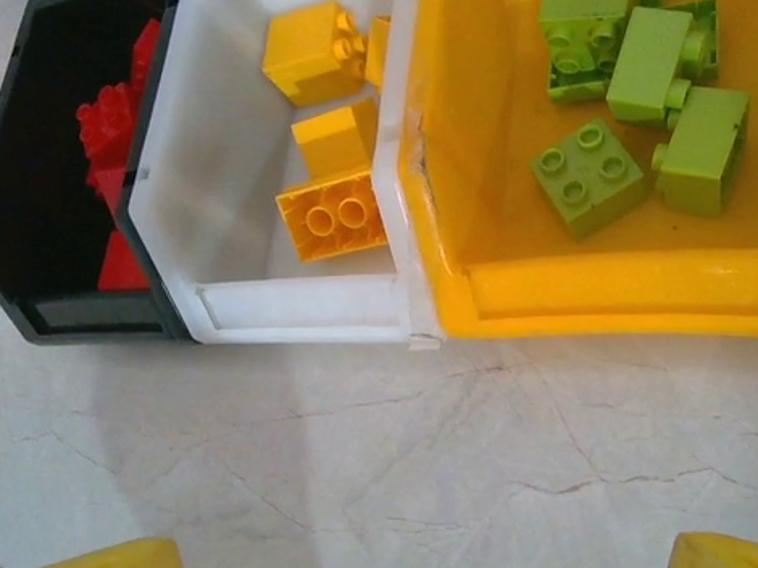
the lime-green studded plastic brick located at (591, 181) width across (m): 0.03
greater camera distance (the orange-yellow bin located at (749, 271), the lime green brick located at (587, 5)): lime green brick
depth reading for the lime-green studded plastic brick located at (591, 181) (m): 0.23
